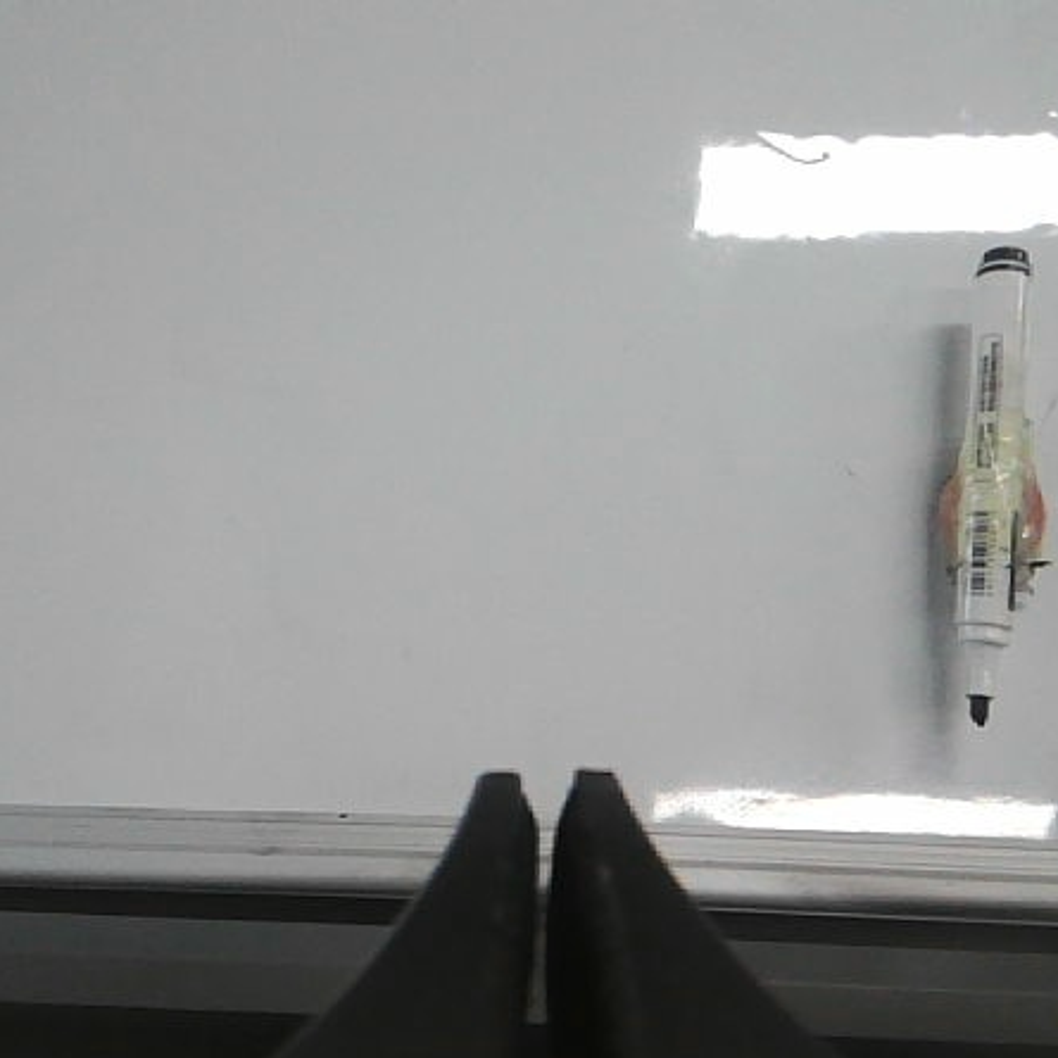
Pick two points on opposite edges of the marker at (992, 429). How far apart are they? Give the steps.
Physical span: about 13.0 cm
Edges: (992, 250), (992, 697)
Span in pixels = 697 - 250 = 447 px
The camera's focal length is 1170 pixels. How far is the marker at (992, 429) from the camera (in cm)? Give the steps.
Depth = focal length * physical span / span in pixels = 1170 * 13.0 / 447 = 34.0 cm
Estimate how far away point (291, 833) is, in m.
0.32
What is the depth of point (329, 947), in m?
0.33
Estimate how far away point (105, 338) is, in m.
0.37
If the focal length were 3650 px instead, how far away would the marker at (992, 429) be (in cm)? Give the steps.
Depth = focal length * physical span / span in pixels = 3650 * 13.0 / 447 = 106.2 cm
